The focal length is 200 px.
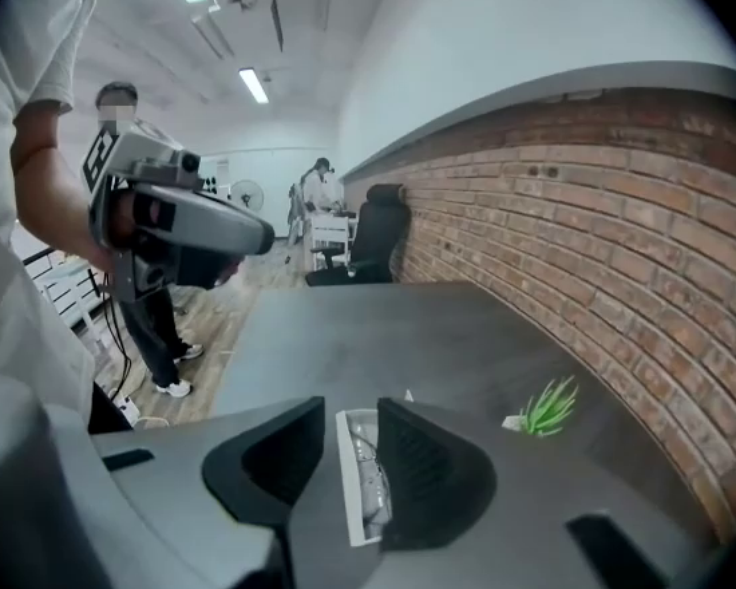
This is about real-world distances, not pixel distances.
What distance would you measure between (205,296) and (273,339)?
2.30 m

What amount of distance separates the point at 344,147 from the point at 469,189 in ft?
9.73

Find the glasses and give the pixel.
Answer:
(374, 482)

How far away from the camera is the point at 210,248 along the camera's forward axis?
0.345ft

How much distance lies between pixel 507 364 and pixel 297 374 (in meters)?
0.43

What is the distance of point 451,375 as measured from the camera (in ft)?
1.15

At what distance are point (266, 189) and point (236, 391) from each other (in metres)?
4.70

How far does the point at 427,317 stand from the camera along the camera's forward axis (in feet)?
1.74

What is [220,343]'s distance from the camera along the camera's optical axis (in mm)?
1335

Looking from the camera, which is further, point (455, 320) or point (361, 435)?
point (455, 320)

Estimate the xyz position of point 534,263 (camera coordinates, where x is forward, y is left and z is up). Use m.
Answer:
(0.542, -0.525, 0.101)

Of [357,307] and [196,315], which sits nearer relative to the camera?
[357,307]

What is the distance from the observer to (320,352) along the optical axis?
0.38 metres

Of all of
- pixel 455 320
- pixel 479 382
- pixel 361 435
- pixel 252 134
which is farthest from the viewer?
pixel 252 134

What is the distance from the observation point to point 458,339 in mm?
453

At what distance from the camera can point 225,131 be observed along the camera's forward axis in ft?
9.66

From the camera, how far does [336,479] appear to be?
0.597 ft

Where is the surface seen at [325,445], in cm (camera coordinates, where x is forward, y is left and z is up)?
(22.1, 5.2, -19.6)
